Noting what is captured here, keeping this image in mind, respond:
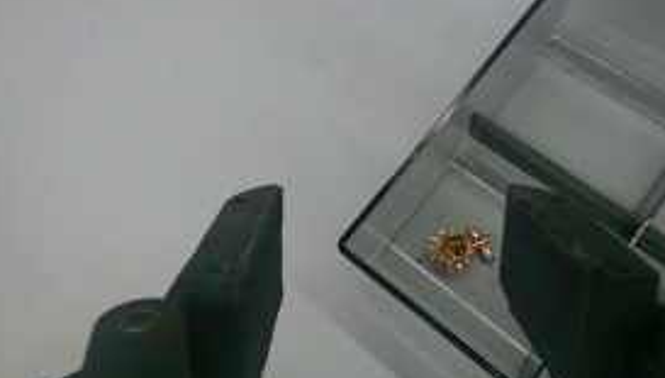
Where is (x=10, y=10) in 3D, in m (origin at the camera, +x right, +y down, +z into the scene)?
(-0.152, -0.084, 0.253)

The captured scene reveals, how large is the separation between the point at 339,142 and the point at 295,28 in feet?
0.182

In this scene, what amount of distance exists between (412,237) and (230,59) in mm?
106

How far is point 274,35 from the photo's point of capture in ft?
0.720

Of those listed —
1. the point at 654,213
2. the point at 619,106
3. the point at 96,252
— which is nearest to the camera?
the point at 654,213

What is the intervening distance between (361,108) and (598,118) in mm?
84

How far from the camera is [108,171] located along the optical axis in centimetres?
21.5

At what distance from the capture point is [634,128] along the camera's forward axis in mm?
177

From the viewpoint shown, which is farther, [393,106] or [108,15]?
[108,15]

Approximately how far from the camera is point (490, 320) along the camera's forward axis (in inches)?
6.62

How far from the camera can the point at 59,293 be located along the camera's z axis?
0.665 feet

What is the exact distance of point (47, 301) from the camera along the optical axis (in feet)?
0.665

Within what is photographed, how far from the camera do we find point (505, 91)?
18.2 centimetres

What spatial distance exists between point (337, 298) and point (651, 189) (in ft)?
0.358

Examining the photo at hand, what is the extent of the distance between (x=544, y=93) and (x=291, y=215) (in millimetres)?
101

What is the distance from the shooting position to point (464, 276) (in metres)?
0.174

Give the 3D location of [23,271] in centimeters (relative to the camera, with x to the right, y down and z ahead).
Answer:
(-12.1, 3.2, 20.8)

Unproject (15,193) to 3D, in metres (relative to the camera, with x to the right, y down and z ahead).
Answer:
(-0.131, 0.002, 0.221)

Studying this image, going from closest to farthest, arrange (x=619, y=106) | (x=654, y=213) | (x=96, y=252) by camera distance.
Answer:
(x=654, y=213) < (x=619, y=106) < (x=96, y=252)

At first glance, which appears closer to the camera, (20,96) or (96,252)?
(96,252)

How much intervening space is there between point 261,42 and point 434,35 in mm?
70

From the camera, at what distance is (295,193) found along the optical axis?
0.196 meters

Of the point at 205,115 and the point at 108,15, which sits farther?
the point at 108,15
